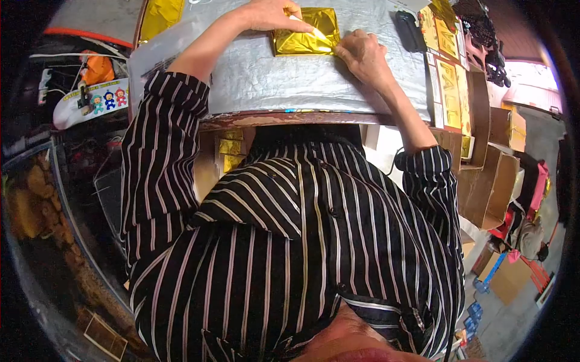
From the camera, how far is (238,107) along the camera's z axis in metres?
0.33

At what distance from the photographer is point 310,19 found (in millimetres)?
264

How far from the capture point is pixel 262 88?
0.32 m

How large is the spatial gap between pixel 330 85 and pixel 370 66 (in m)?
0.10

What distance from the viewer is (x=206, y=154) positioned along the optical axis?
0.99 meters

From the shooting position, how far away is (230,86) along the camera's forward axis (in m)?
0.32

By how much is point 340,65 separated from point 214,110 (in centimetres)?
26.0

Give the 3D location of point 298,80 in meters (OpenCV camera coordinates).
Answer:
(0.023, -0.189, 0.314)

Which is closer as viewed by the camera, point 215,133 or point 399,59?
point 399,59

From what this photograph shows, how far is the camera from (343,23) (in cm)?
26.6

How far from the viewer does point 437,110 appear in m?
0.29

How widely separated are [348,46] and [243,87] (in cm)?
21.2

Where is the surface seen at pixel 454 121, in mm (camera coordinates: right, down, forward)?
(408, -144, 292)

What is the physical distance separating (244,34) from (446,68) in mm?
478

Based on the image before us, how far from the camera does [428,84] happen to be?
288 mm

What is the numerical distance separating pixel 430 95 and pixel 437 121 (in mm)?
61

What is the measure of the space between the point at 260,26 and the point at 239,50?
0.10m

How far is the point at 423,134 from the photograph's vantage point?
237mm

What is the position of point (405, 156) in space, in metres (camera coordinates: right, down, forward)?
(0.212, -0.042, 0.282)
